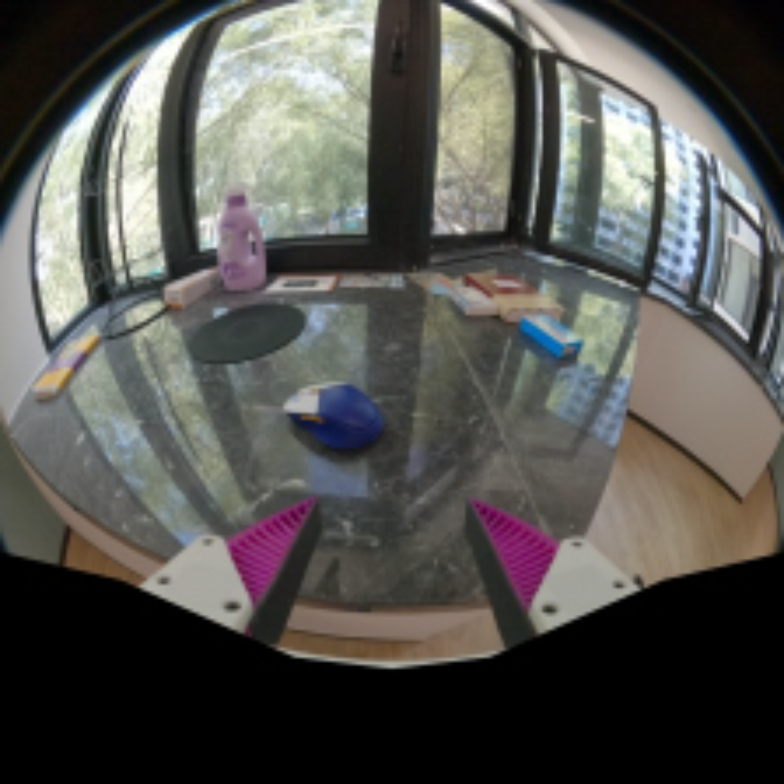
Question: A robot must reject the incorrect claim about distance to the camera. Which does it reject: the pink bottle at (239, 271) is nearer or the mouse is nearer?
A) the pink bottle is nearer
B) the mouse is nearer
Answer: A)

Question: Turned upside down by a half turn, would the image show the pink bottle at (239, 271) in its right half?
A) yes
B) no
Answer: A)

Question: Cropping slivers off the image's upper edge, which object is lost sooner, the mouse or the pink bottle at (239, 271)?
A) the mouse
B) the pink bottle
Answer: B)

